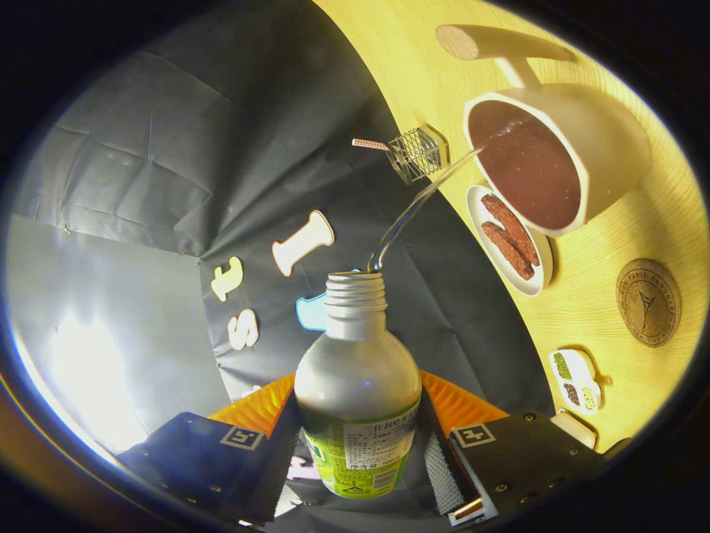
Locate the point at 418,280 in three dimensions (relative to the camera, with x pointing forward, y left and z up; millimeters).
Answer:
(617, -165, -40)

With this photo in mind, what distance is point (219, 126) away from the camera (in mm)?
595

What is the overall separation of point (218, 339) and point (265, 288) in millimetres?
480

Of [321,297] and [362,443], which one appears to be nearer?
[362,443]

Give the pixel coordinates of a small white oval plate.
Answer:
(541, 277)

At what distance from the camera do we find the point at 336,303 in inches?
4.02

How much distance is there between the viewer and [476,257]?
1.823 ft

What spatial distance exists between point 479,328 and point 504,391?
0.203 m

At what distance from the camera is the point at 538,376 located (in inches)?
15.64

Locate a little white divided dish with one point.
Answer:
(576, 379)

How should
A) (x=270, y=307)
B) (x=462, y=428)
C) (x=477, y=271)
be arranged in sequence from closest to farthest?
(x=462, y=428)
(x=477, y=271)
(x=270, y=307)

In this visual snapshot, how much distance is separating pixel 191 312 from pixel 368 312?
1418 mm

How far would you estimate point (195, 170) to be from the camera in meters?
0.731

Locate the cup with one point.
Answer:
(607, 148)

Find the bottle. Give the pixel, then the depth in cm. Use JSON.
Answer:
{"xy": [357, 384], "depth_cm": 8.7}

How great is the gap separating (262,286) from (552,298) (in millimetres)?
928

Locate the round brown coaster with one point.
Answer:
(649, 302)

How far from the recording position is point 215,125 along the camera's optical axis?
0.587 m

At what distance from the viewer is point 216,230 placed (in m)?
1.068

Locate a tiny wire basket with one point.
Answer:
(419, 153)

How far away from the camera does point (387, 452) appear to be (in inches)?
3.41

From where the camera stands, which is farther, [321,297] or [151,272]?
[151,272]

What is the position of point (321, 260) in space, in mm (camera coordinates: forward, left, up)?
(794, 111, 24)
